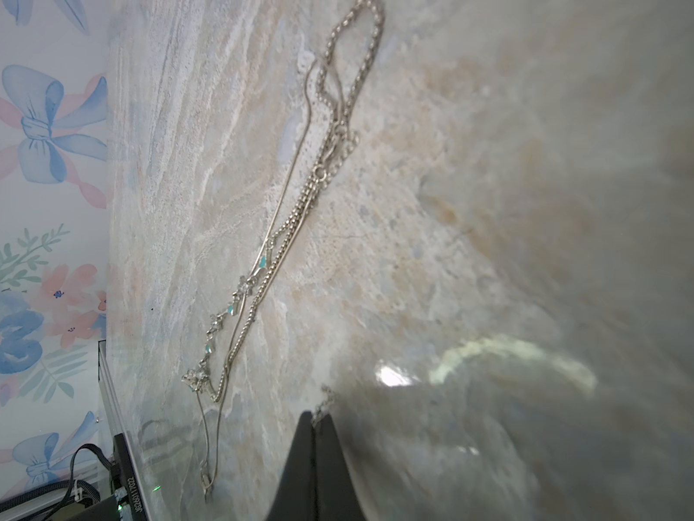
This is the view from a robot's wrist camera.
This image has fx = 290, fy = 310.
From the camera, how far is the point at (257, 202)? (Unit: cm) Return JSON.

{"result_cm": 12.7}

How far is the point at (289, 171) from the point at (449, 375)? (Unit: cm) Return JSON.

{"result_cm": 8.4}

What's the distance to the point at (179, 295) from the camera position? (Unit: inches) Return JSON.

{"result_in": 7.8}

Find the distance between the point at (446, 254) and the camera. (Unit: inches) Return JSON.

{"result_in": 2.9}

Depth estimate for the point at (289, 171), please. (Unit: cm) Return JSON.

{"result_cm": 11.2}

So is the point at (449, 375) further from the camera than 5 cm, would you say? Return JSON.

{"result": true}

